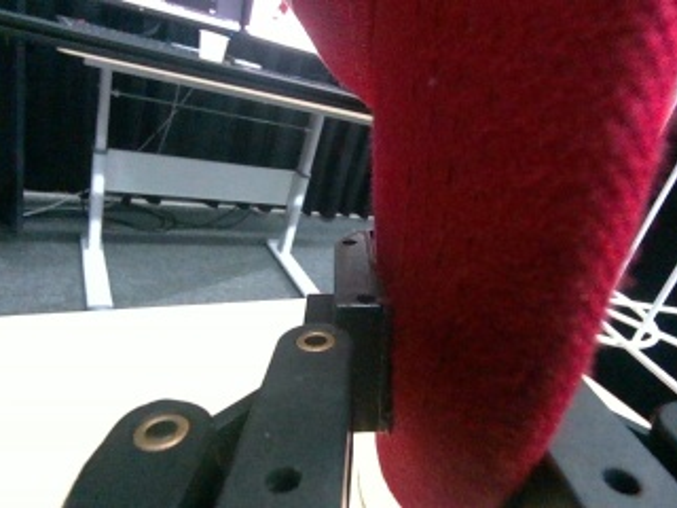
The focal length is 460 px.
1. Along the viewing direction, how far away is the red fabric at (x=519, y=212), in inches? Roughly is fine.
2 inches
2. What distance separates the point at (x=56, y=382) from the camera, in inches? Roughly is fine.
14 inches
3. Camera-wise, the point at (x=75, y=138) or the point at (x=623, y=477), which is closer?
the point at (x=623, y=477)
